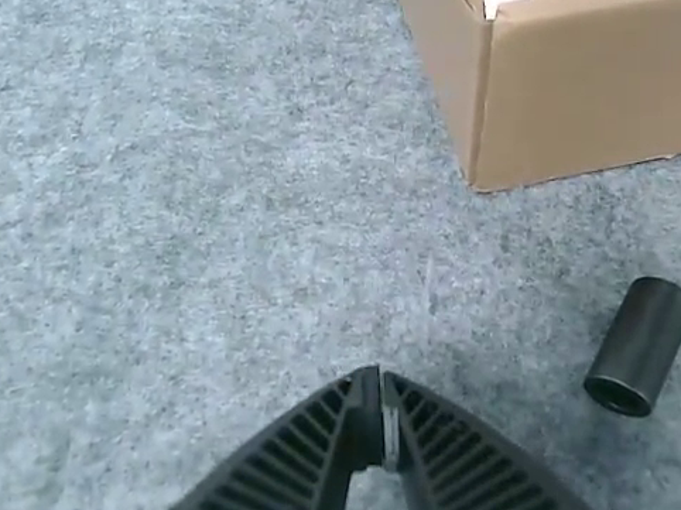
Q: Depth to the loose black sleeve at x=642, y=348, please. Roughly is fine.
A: About 16 cm
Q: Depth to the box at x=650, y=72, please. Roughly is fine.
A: About 17 cm
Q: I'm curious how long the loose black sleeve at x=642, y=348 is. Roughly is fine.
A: About 4 cm
